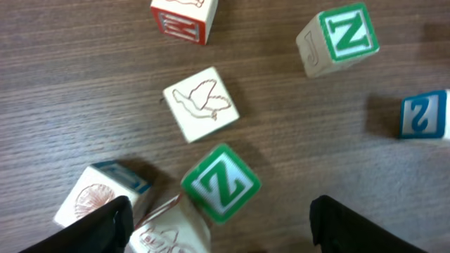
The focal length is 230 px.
**If the cream cube at pixel x=199, y=100 were knocked directly away from the blue-edged cube at pixel x=425, y=109, would it slide toward the left or right edge of the picture?**
Left.

**Someone faces the lens and wants the numeral cube at pixel x=336, y=41. Starting from the blue-edged cube at pixel x=425, y=109, which way should they reach, their left or right?**
Right.

**Suppose someone rolled the red-letter cube at pixel x=183, y=16 directly at the numeral cube at pixel x=336, y=41. Would it head toward the right or left of the photo?**
Right.

**After turning the picture upside down, would the cream cube at pixel x=199, y=100 end up nearer the bottom edge than the numeral cube at pixel x=336, y=41?**
No.

**Turn the image a quarter turn counterclockwise. Which of the blue-edged cube at pixel x=425, y=109 or the numeral cube at pixel x=336, y=41 would then be further right?**
The blue-edged cube.

